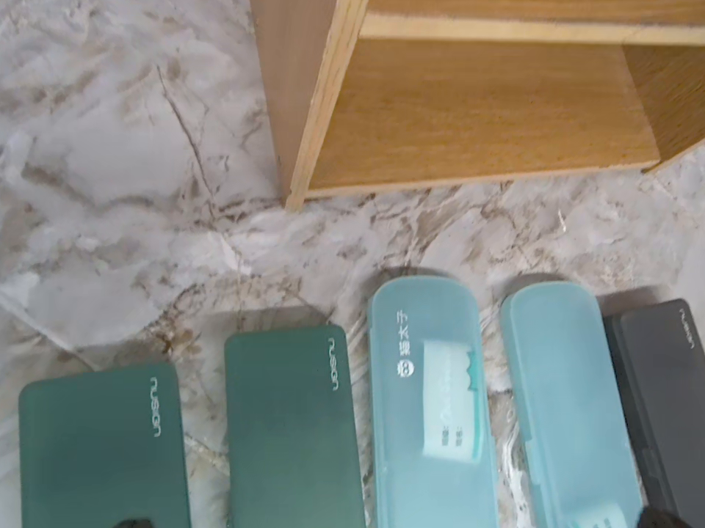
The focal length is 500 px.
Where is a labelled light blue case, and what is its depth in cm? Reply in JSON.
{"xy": [584, 483], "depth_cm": 31.9}
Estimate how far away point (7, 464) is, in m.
0.246
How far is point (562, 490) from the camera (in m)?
0.313
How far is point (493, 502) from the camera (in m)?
0.298
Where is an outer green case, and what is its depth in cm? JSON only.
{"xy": [296, 474], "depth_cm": 26.0}
